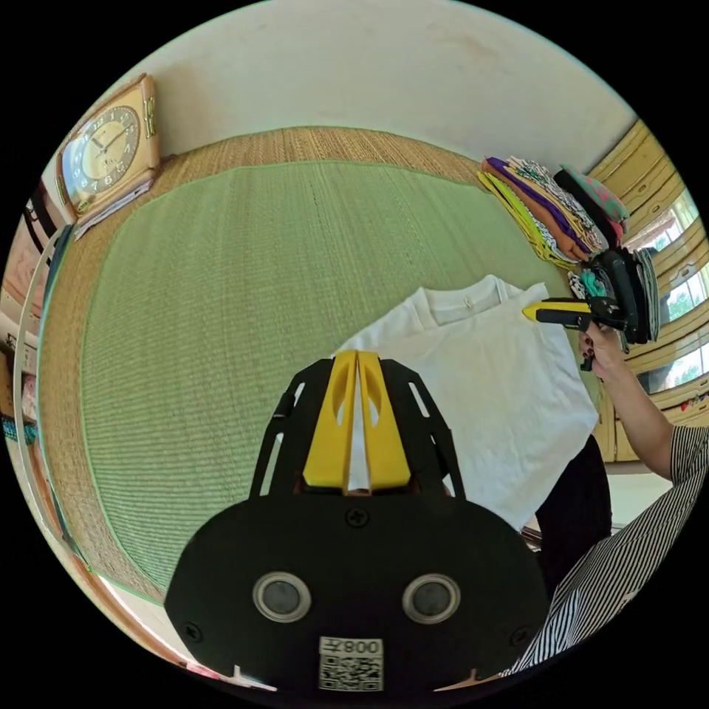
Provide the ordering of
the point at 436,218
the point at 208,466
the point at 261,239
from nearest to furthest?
the point at 208,466
the point at 261,239
the point at 436,218

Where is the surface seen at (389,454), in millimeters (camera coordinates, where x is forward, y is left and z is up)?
(68, -11, -33)

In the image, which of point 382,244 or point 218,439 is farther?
point 382,244

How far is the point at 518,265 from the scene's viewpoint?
435mm

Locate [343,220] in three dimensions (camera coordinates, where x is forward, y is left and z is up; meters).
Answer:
(0.338, 0.029, 0.260)

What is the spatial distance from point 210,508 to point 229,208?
1.707ft

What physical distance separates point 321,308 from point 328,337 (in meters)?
0.04

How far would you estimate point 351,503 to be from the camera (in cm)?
5.0

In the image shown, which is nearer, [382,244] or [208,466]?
[208,466]

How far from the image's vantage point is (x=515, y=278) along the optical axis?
0.41 metres

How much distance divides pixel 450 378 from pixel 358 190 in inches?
16.90

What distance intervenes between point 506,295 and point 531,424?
0.900 feet

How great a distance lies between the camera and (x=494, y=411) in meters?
0.30

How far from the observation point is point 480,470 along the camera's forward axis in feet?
0.89

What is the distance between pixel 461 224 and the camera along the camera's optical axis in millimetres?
416

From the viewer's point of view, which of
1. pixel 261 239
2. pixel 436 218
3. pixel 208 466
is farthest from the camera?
pixel 436 218

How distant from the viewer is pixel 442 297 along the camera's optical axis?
0.33 meters

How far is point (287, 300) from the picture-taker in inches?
11.26

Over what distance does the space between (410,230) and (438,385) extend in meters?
0.31

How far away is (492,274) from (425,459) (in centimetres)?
48.8

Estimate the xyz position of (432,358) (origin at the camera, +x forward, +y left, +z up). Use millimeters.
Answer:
(299, -110, 1)

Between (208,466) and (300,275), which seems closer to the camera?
(208,466)

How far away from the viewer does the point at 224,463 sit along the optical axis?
0.22 m
